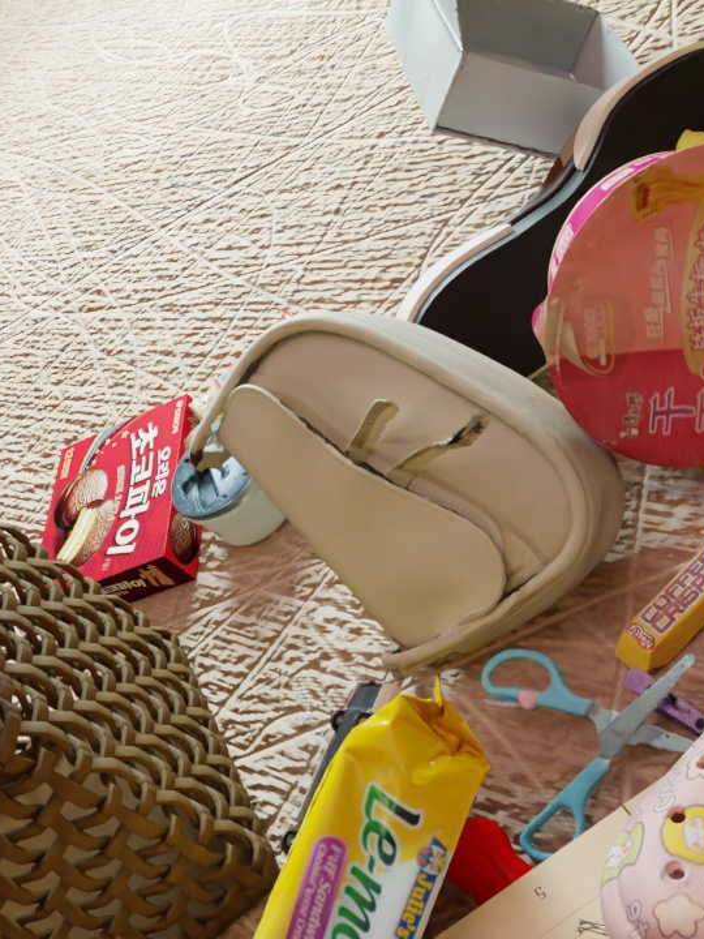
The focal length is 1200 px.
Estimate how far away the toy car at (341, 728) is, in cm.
66.8
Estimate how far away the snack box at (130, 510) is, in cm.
92.4
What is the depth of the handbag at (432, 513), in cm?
66.4
